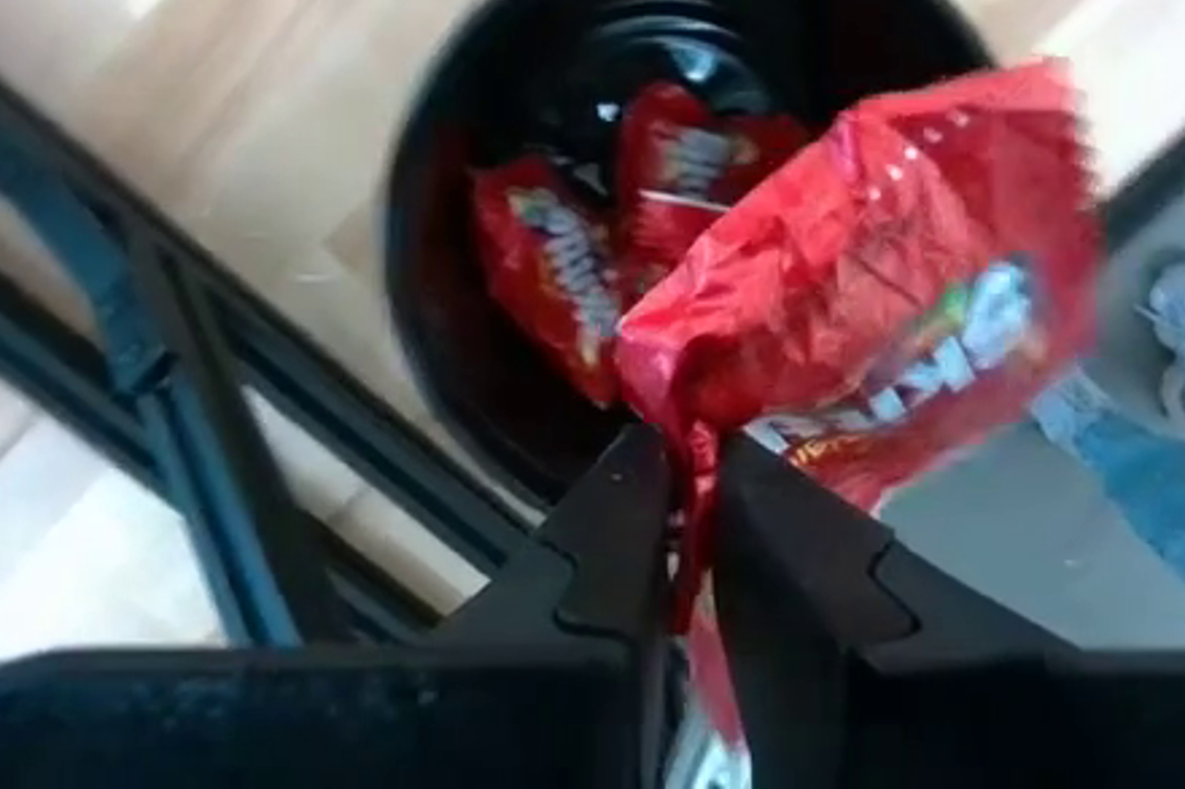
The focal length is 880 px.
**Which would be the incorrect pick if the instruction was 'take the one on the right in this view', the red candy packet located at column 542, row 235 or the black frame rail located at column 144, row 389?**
The black frame rail

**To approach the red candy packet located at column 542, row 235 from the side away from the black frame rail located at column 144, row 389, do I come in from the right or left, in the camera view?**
Right

